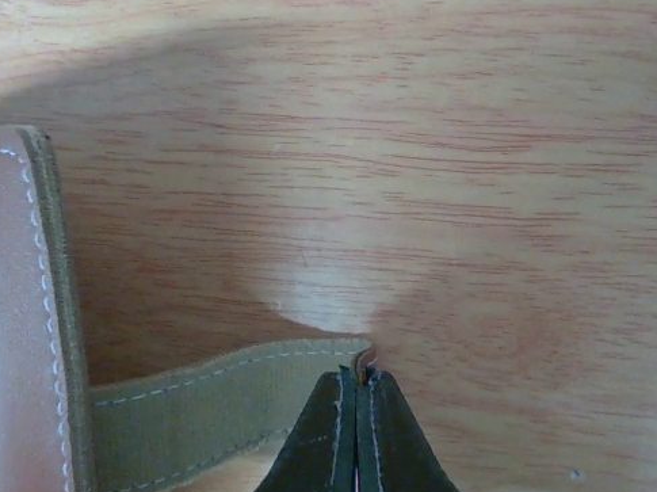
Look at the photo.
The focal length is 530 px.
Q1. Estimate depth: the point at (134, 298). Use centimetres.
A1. Around 11.7 centimetres.

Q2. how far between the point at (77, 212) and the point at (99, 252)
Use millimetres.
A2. Somewhere around 10 millimetres.

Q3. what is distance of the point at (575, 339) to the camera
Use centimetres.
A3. Looks like 9.5 centimetres.

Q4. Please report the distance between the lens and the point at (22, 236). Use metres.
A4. I'd estimate 0.083 metres.

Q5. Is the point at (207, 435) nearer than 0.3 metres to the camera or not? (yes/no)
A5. yes

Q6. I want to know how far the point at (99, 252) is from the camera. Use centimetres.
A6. Looks like 11.8 centimetres.

